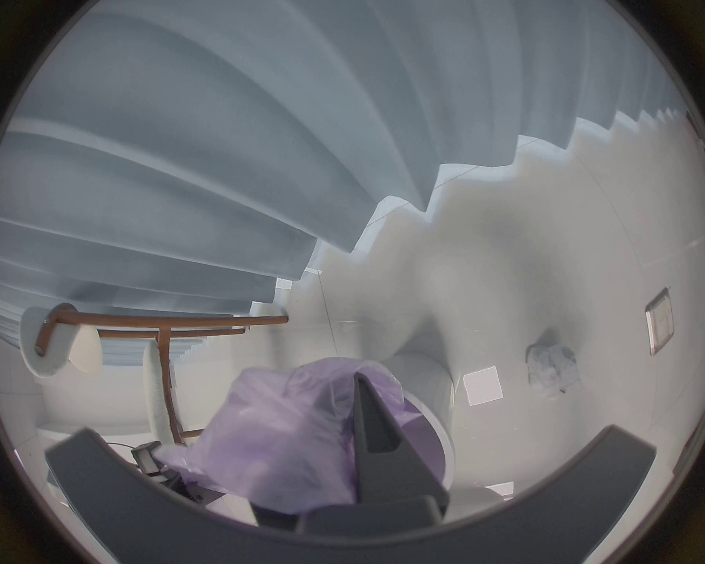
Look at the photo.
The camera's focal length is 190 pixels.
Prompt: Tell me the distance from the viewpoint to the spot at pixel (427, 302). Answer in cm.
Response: 40.0 centimetres

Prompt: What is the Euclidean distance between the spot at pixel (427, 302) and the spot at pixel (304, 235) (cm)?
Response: 35.6 centimetres

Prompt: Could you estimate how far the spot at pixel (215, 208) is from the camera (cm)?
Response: 30.1 centimetres

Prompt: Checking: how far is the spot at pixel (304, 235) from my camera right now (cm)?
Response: 50.1 centimetres

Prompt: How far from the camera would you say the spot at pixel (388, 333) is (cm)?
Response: 44.0 centimetres

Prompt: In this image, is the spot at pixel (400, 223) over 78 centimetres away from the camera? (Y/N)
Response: N

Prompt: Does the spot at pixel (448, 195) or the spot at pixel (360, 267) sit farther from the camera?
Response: the spot at pixel (360, 267)

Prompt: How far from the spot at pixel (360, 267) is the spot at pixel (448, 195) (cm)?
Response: 28.4 centimetres

